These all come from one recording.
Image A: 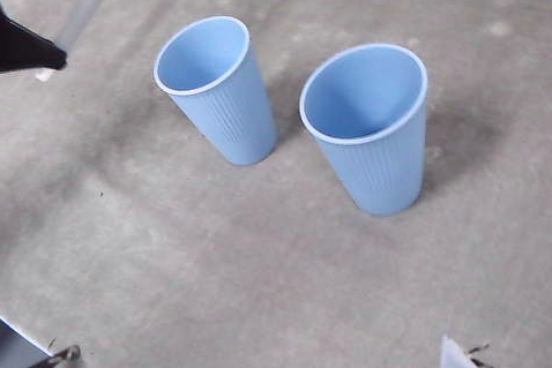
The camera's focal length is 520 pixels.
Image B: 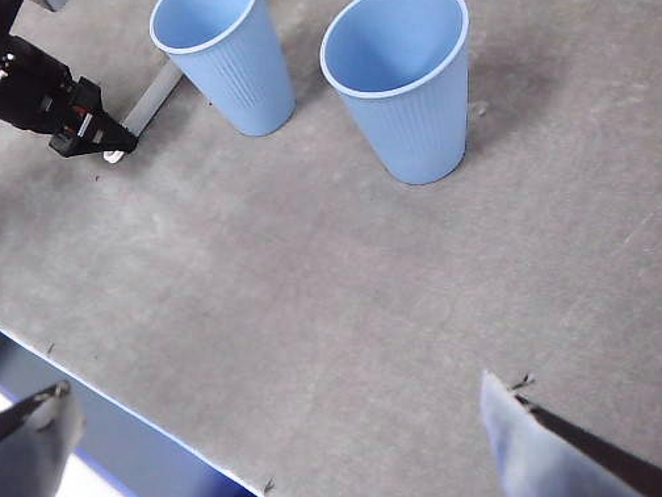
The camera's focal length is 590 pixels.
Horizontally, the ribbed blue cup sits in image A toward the right.
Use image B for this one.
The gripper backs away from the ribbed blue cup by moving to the right.
